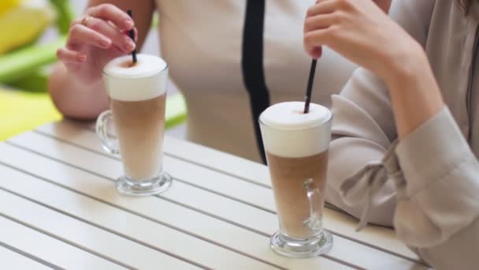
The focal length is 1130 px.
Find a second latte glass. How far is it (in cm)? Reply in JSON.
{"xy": [298, 174], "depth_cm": 113.6}
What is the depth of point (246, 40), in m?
1.56
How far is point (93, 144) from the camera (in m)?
1.44
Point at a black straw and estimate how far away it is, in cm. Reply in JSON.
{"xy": [310, 86], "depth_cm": 113.5}
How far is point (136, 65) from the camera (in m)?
1.29
